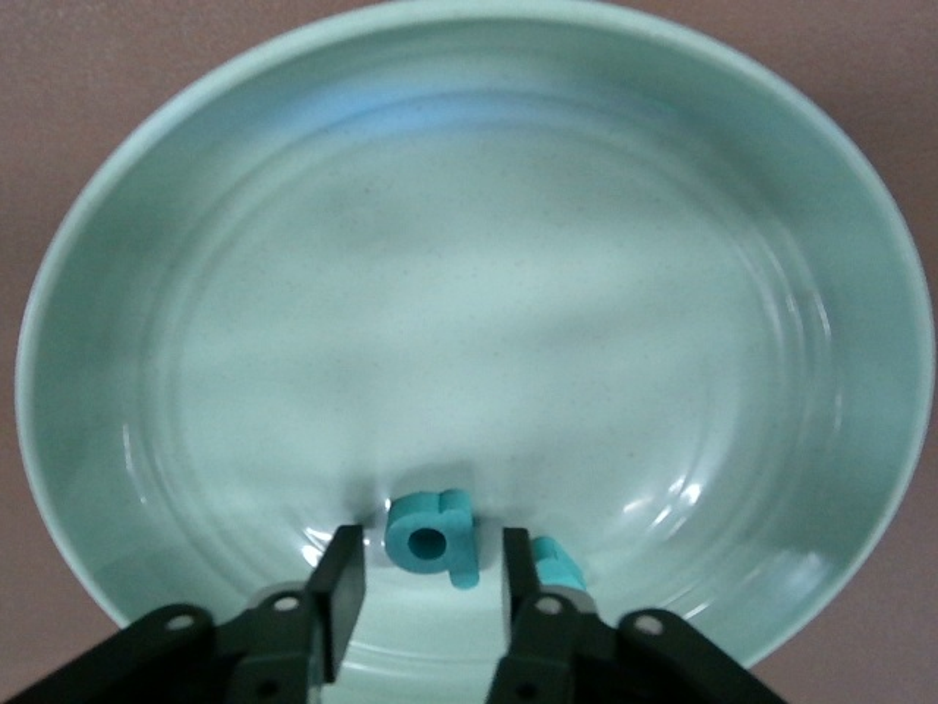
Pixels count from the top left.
Question: I'm trying to aim at the round mint-green plate @ column 538, row 257 — tell me the sideways and up/down shift. (in mm) Leave out the unit. Positive means right and down.
Answer: [25, -85]

